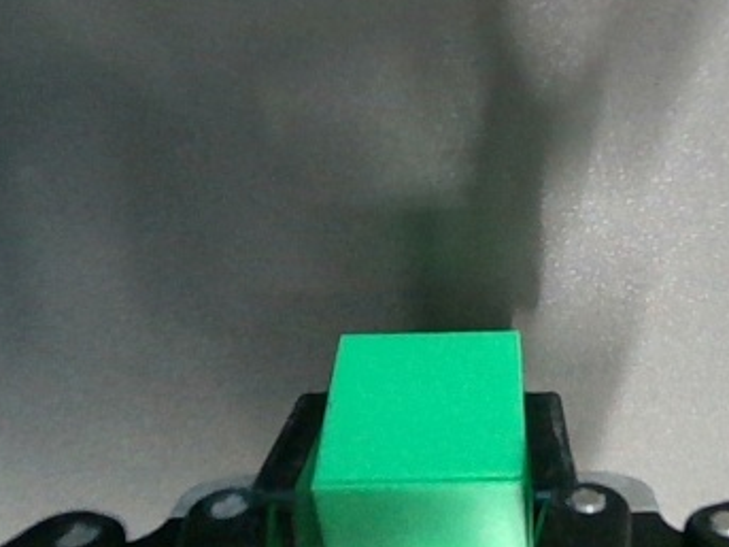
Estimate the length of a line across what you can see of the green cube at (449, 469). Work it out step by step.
Actual size ≈ 3.3 cm
Edges: (315, 473), (525, 468)
Size in the image = √((525 − 315)² + (473 − 468)²) = 210 px
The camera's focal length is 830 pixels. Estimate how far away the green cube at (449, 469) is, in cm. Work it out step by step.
Distance from the camera = focal length × actual size / size in the image = 830 × 3.3 / 210 = 13.0 cm
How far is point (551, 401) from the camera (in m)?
0.153
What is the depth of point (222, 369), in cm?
18.3
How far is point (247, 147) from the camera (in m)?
0.153
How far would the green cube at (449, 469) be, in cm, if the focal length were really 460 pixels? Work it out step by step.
Distance from the camera = focal length × actual size / size in the image = 460 × 3.3 / 210 = 7.2 cm
